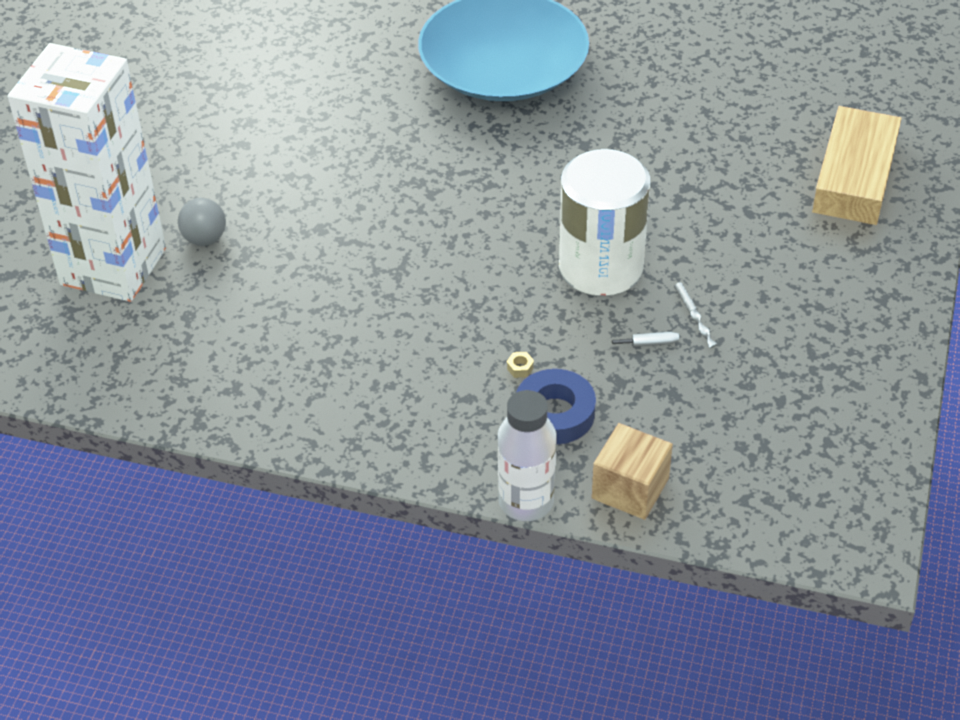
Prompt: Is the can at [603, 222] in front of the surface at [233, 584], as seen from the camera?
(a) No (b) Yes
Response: b

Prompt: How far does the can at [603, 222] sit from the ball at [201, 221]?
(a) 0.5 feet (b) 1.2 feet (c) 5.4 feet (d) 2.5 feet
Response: b

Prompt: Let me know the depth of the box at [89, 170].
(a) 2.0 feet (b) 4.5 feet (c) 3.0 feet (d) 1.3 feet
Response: b

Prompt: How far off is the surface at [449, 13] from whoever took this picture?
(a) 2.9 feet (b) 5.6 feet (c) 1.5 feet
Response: b

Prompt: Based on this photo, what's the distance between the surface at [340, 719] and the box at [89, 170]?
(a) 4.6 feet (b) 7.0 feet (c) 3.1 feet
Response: c

